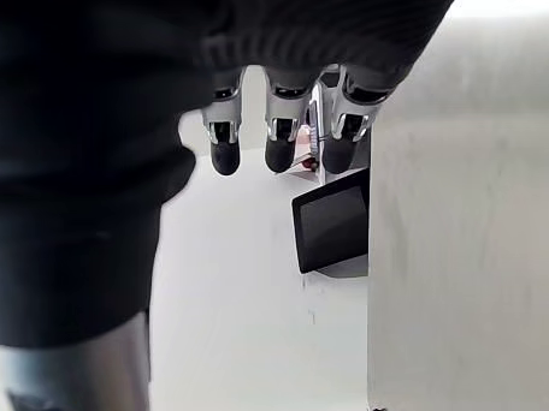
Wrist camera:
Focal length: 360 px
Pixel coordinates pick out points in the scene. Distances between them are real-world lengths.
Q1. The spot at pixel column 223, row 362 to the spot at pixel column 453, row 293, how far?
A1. 632 millimetres

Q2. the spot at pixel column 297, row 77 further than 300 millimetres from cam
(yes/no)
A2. no

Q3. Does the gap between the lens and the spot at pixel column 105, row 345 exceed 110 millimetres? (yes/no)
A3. no

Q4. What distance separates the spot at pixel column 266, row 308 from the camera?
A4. 1003 millimetres

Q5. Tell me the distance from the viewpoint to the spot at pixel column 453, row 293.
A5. 434 millimetres

